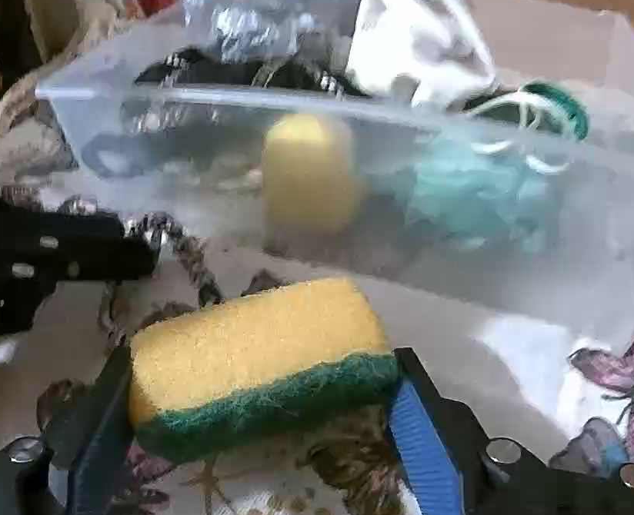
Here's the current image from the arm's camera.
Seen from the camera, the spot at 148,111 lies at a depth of 159 mm.
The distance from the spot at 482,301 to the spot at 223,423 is 105 mm.
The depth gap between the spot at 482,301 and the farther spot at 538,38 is 66 mm.
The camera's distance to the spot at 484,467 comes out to 76 mm.
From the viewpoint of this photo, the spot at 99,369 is 153 mm away.
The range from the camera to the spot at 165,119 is 159 mm.
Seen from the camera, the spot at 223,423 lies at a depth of 96 mm.
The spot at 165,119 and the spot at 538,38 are 208 mm apart.
